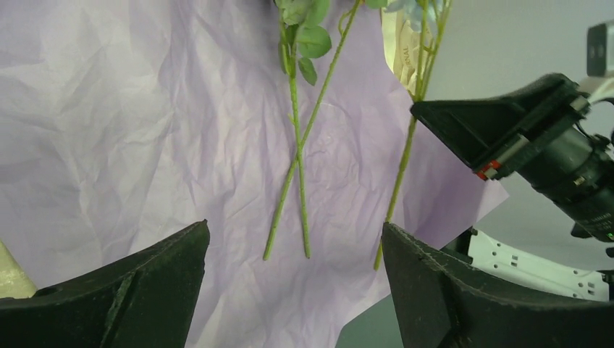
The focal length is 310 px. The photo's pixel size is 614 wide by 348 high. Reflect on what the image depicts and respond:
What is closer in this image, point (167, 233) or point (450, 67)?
point (167, 233)

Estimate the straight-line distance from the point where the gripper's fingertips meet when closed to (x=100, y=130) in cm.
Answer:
14.9

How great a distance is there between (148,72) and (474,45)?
695 millimetres

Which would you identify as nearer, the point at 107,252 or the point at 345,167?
the point at 107,252

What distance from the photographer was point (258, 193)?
13.03 inches

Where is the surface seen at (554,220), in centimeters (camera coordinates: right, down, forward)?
(52.2, 9.4, 66.0)

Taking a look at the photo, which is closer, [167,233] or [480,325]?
[480,325]

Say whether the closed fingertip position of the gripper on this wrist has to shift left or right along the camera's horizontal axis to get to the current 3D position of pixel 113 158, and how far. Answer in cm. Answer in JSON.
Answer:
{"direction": "left", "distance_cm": 12.7}

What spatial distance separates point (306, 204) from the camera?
397 millimetres

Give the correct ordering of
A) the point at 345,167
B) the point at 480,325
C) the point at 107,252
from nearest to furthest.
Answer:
the point at 480,325 < the point at 107,252 < the point at 345,167

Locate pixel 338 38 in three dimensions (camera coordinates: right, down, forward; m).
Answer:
(0.037, -0.190, 0.428)

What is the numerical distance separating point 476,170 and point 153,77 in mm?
279

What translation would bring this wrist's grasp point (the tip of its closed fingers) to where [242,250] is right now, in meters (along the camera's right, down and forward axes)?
(-0.064, 0.051, 0.171)

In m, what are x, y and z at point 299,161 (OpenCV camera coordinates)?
(-0.015, -0.018, 0.369)

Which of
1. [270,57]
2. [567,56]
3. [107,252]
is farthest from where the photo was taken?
[567,56]

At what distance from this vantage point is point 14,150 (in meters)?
0.17

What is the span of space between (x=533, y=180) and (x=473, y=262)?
8.79 inches

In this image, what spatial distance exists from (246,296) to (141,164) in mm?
179

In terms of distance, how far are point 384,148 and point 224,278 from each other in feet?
1.09

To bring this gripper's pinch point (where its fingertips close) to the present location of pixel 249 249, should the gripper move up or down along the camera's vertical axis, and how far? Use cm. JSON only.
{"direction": "down", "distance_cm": 5.3}

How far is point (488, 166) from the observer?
0.27m

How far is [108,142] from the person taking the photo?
0.672 feet

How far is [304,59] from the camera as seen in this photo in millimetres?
314

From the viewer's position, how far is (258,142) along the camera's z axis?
12.77 inches

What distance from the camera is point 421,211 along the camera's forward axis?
1.685ft

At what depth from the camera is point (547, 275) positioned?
0.45 metres

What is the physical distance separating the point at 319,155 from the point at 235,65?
0.526 ft
